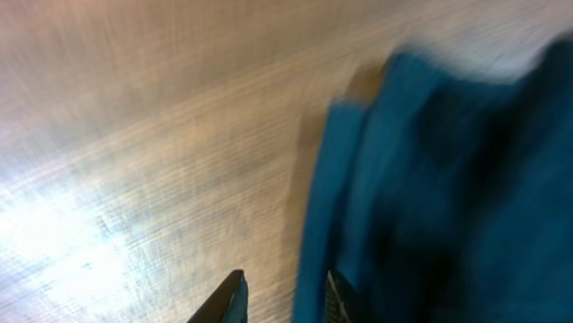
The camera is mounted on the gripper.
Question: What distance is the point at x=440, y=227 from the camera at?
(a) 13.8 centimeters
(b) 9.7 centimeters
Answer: a

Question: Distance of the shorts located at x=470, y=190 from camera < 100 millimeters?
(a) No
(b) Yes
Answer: a

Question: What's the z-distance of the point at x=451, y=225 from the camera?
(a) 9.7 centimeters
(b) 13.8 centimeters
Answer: b

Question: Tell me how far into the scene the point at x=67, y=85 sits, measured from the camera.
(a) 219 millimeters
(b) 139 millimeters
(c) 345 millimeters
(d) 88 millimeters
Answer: b

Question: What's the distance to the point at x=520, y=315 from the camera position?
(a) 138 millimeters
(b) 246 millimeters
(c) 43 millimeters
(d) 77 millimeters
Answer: a

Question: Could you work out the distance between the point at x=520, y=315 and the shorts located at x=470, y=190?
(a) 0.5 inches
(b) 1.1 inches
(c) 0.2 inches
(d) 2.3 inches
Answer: d

